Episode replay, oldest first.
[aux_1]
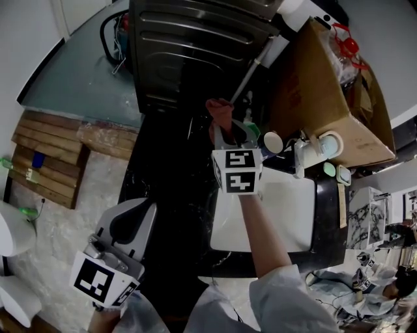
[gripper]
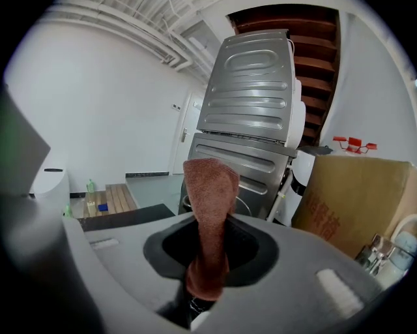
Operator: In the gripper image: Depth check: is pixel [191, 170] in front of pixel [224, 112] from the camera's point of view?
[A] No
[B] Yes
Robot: [B]
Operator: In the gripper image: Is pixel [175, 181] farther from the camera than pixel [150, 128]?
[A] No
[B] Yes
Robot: [B]
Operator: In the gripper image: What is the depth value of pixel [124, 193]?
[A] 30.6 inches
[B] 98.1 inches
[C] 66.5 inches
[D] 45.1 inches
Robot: [D]
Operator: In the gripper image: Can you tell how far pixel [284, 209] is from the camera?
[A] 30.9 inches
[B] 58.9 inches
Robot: [A]
